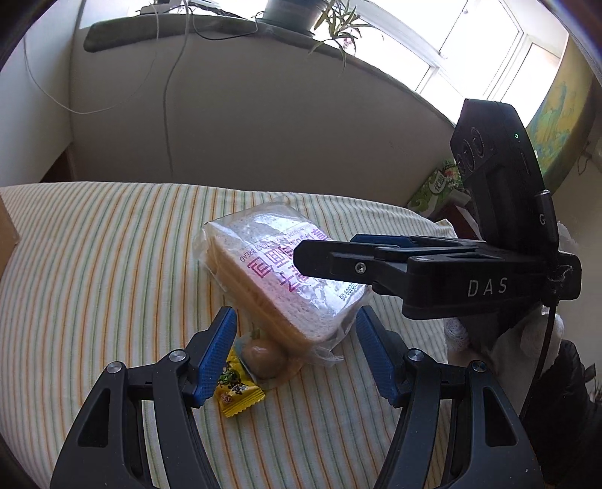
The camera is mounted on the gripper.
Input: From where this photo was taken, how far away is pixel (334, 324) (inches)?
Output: 4.9 inches.
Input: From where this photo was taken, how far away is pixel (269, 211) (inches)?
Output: 6.8 inches.
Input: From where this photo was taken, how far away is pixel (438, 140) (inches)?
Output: 24.5 inches.
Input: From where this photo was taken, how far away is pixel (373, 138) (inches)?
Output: 23.1 inches.
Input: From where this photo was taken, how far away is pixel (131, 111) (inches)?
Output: 13.9 inches.
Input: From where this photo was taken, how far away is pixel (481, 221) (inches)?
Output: 4.5 inches.
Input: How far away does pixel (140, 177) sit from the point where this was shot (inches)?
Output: 19.5 inches.
